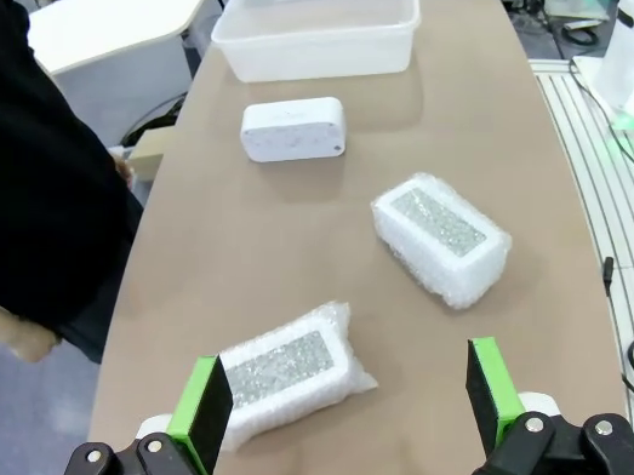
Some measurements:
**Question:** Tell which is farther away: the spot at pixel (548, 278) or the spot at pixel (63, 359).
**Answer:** the spot at pixel (63, 359)

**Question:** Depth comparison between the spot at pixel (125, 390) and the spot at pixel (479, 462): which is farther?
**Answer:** the spot at pixel (125, 390)

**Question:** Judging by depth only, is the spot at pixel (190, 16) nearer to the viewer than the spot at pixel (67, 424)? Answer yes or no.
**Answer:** yes

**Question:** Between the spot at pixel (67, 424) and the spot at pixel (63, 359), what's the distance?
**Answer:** approximately 27.6 cm

